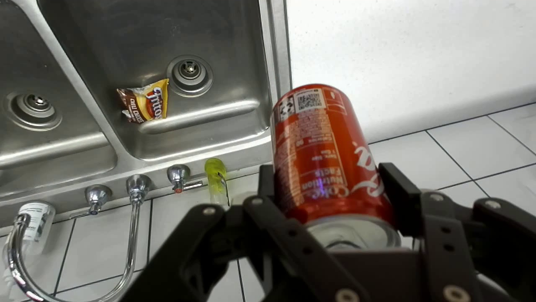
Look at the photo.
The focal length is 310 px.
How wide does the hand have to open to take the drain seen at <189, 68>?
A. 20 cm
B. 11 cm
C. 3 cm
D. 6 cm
B. 11 cm
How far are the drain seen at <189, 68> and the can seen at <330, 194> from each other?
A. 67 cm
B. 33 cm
A. 67 cm
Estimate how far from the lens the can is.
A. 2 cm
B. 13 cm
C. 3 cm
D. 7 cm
B. 13 cm
